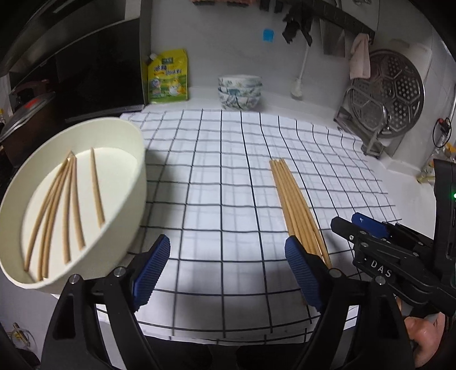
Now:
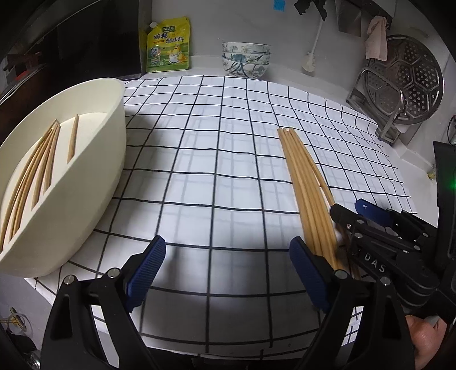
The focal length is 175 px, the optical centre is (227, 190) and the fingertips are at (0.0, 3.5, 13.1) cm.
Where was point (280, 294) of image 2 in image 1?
[275, 292]
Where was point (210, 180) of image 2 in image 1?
[217, 210]
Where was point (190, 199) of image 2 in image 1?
[203, 225]
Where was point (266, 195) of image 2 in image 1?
[261, 219]
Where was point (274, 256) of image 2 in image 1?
[269, 265]
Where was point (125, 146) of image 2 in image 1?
[146, 183]
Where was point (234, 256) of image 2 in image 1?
[240, 266]
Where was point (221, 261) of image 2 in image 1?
[230, 270]
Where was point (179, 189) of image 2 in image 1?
[193, 218]
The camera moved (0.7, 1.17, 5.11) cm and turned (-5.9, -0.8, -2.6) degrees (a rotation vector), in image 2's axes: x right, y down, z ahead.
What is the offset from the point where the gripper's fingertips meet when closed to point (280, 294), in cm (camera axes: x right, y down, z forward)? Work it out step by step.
In image 1: (275, 292)
Lens distortion: too large to triangulate
Depth: about 11.7 cm
Right of the camera: about 4.2 cm
Down from the camera: about 8.2 cm
Offset = (right, down, depth) - fingertips = (4.2, 8.2, 11.7) - (0.0, 3.5, 13.1) = (4.2, 4.7, -1.4) cm
Between the fingers? no
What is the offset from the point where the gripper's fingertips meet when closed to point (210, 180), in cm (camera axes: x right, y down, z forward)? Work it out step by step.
In image 1: (217, 210)
Lens distortion: small
Without the rotation = (217, 210) rotated by (5.9, 0.8, 2.6) degrees = (219, 191)
Disparity in y = 191 - 180 = 11 px
Pixels from centre = 191 - 190 = 1 px
Depth = (focal length * move down - pixels from centre * move ahead) / disparity = (175 * 1.17 - 1 * 5.11) / 11 = (204.75 - 5.11) / 11 = 199.64 / 11 = 18.1 cm
Right of the camera = (x - centre x) * depth / focal length = (210 - 227) * 18.1 / 175 = -1.8 cm
Down from the camera = (y - centre y) * depth / focal length = (180 - 190) * 18.1 / 175 = -1.0 cm
Offset = (right, down, depth) - fingertips = (-1.8, -1.0, 18.1) - (0.0, 3.5, 13.1) = (-1.8, -4.5, 5.0) cm
Between the fingers? no
